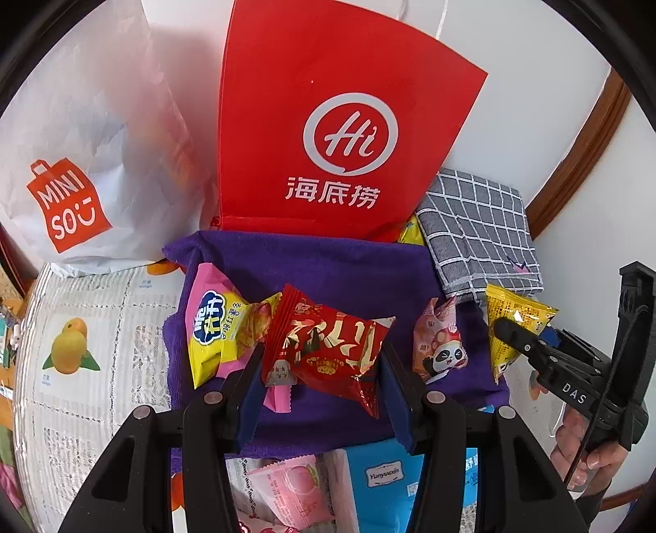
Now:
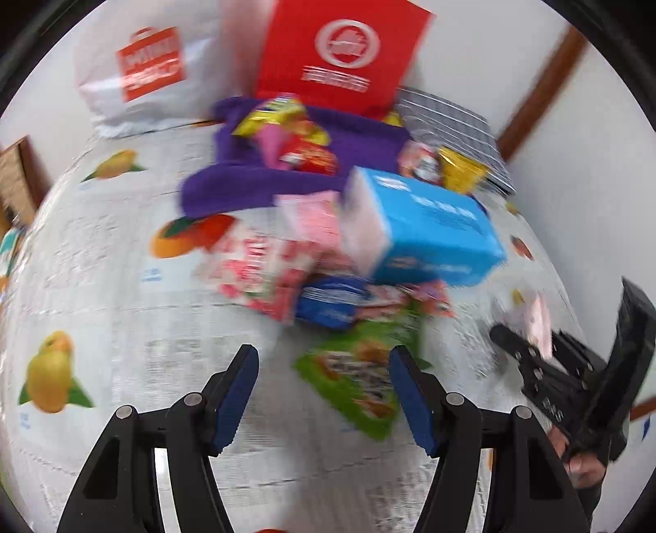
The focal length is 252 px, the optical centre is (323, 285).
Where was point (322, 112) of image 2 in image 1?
[311, 243]
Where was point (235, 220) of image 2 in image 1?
hidden
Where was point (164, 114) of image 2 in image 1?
[110, 258]
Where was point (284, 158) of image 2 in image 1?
hidden
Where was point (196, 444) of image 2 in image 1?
on the gripper
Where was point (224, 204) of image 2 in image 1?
hidden
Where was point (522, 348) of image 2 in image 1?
moved
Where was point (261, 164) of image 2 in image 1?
hidden
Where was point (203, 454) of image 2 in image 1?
on the gripper
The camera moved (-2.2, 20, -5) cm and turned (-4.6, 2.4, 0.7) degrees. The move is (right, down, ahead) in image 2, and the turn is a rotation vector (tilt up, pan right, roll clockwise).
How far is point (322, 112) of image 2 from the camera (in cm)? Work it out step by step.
In image 1: (311, 243)
Lens distortion: too large to triangulate
Depth ≈ 32.4 cm
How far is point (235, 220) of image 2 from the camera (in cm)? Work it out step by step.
In image 1: hidden, so can't triangulate
Depth ≈ 20.3 cm
